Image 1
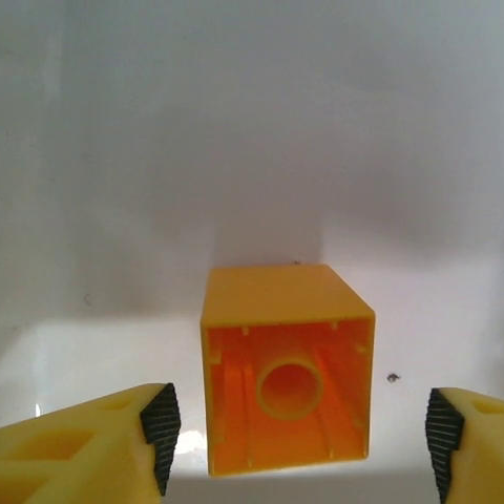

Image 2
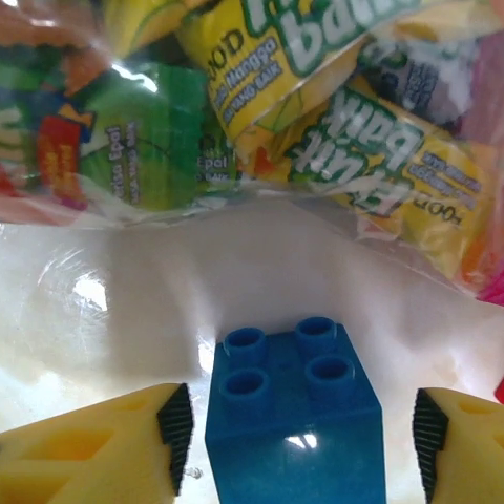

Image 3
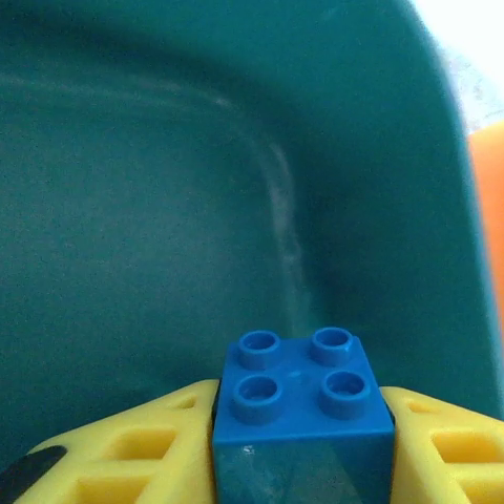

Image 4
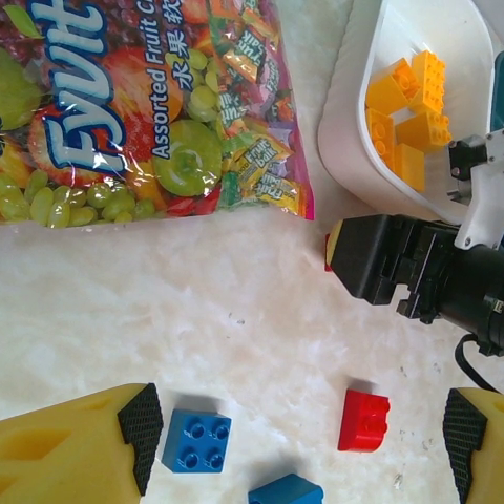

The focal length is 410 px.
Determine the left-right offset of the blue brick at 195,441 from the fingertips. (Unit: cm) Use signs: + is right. -6.2
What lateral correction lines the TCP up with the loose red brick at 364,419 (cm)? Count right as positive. +4.9
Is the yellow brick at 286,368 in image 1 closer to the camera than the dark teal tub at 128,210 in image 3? yes
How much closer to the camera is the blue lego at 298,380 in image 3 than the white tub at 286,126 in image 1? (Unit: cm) 2.3
